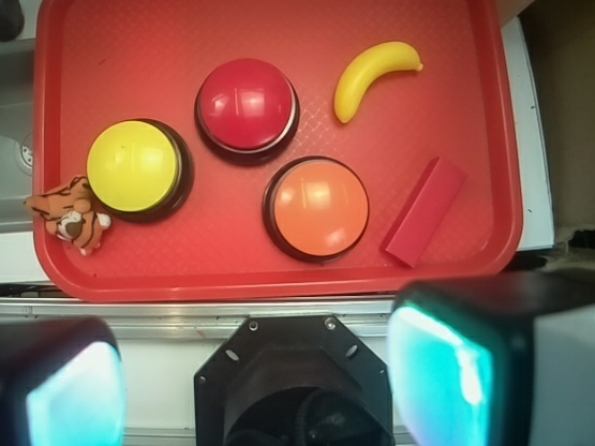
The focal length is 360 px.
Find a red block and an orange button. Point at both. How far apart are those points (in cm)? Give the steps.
Red block: pixel (424, 211), depth ≈ 29.3 cm
Orange button: pixel (317, 205), depth ≈ 27.5 cm
Offset in the image plane ≈ 9.3 cm
Depth offset = 29.3 - 27.5 = 1.8 cm
Straight-line distance = √(offset in the image plane² + depth offset²) = √(9.3² + 1.8²) = 9.5 cm
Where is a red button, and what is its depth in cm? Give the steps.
Location: (248, 107)
Edges: (196, 106), (297, 106)
Size in the image = 297 - 196 = 101 px
Actual size ≈ 8.2 cm
Distance from the camera = focal length · actual size / size in the image = 360 · 8.2 / 101 = 29.2 cm
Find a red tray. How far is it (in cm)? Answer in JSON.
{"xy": [147, 13], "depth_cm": 31.3}
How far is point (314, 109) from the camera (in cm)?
30.7
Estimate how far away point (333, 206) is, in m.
0.275
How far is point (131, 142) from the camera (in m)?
0.277
